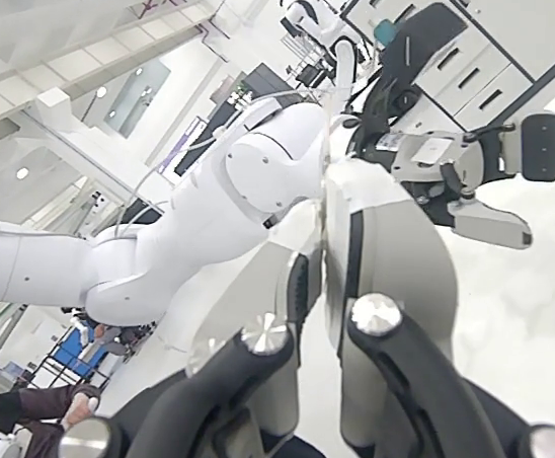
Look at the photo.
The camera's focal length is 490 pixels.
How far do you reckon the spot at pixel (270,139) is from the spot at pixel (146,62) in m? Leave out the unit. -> 5.34
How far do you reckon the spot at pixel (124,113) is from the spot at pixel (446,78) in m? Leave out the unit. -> 4.06
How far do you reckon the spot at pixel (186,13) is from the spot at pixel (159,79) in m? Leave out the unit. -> 0.91
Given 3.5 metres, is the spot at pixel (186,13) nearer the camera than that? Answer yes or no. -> No.
